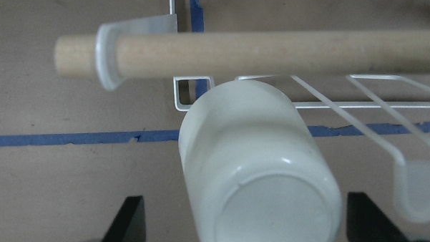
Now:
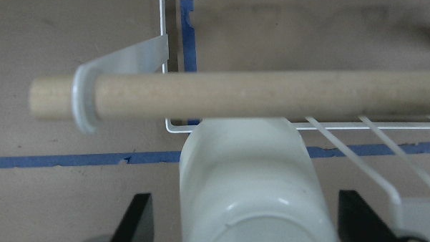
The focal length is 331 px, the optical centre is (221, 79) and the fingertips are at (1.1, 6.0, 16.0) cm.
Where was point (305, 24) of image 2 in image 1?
[312, 4]
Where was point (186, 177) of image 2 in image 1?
[191, 147]
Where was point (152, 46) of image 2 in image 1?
[162, 23]
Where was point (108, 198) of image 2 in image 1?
[118, 175]
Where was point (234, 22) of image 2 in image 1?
[242, 1]
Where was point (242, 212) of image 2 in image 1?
[253, 172]
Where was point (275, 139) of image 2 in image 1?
[277, 108]
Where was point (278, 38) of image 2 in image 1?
[286, 17]
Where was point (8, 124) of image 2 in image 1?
[22, 103]
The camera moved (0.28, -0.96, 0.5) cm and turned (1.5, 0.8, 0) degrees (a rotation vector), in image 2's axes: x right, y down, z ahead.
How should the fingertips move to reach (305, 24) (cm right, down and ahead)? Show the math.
Match in image 1: (312, 4)
Lens distortion: small
Corrected for the turn = (312, 4) rotated by (-1.5, -0.8, 0) degrees = (307, 13)
Disparity in y = 13 - 24 = -11 px
Pixels from centre = 13 - 79 = -66 px
Depth = (focal length * move down - pixels from centre * move ahead) / disparity = (331 * (-0.96) - (-66) * 0.5) / (-11) = (-317.76 - (-33)) / (-11) = -284.76 / (-11) = 25.9 cm
Right of the camera = (x - centre x) * depth / focal length = (305 - 221) * 25.9 / 331 = 6.6 cm
Down from the camera = (y - centre y) * depth / focal length = (24 - 79) * 25.9 / 331 = -4.3 cm
Offset = (right, down, depth) - fingertips = (6.6, -4.3, 25.9) - (1.1, 6.0, 16.0) = (5.5, -10.3, 9.9) cm
Between the fingers? no
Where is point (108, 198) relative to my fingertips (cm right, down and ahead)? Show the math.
Match in image 1: (118, 175)
Lens distortion: small
Corrected for the turn = (118, 175) rotated by (-1.5, -0.8, 0) degrees = (112, 185)
Disparity in y = 185 - 198 = -13 px
Pixels from centre = 185 - 79 = 106 px
Depth = (focal length * move down - pixels from centre * move ahead) / disparity = (331 * (-0.96) - 106 * 0.5) / (-13) = (-317.76 - 53) / (-13) = -370.76 / (-13) = 28.5 cm
Right of the camera = (x - centre x) * depth / focal length = (108 - 221) * 28.5 / 331 = -9.7 cm
Down from the camera = (y - centre y) * depth / focal length = (198 - 79) * 28.5 / 331 = 10.2 cm
Offset = (right, down, depth) - fingertips = (-9.7, 10.2, 28.5) - (1.1, 6.0, 16.0) = (-10.8, 4.2, 12.5) cm
Between the fingers? no
